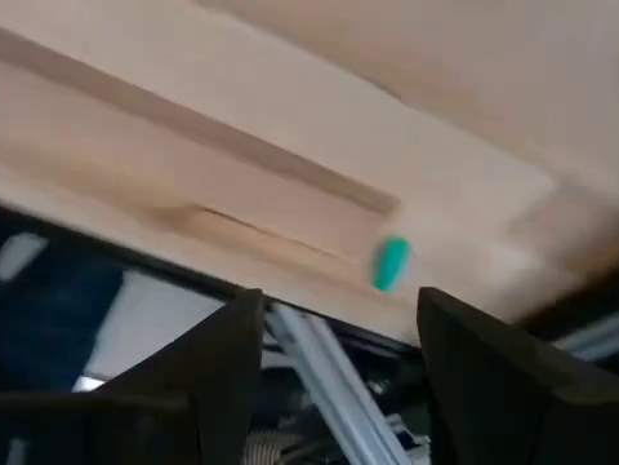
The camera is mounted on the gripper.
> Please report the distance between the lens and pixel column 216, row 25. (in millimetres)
116 mm
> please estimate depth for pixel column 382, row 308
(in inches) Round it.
9 in
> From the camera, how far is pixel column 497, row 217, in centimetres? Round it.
16 cm
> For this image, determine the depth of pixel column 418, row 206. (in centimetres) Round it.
16 cm
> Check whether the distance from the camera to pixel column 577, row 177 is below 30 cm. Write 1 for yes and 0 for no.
1
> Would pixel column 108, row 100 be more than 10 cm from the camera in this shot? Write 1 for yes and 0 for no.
1
